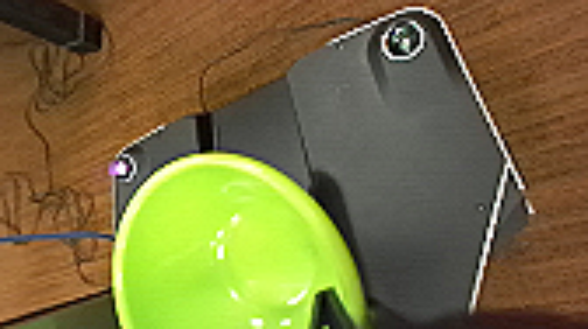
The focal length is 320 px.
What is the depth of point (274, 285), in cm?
16.4
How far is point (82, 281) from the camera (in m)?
1.01
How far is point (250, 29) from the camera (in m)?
0.81
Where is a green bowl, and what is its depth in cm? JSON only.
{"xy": [232, 246], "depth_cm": 17.1}
